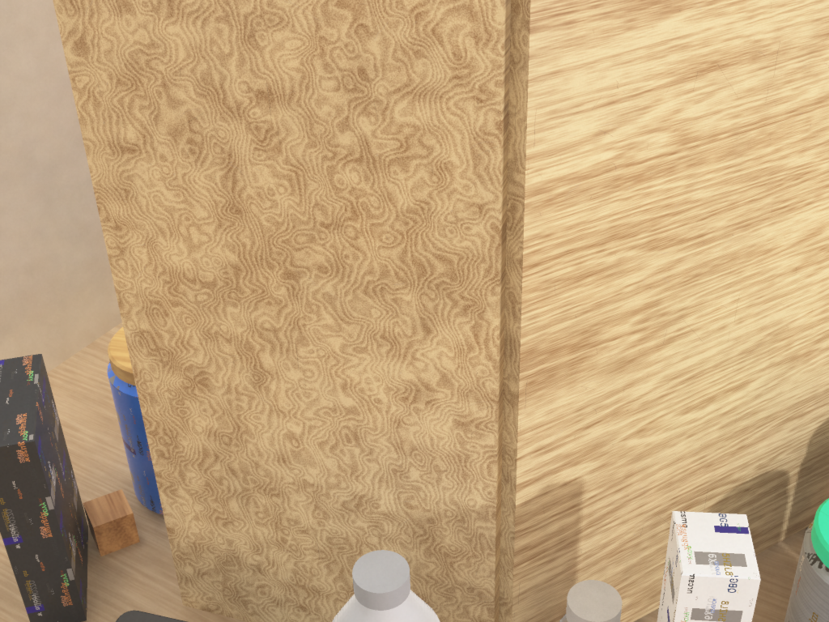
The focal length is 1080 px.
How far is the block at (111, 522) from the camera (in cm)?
82.5
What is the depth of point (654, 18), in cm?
48.7
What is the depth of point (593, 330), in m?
0.567
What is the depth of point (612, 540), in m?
0.671
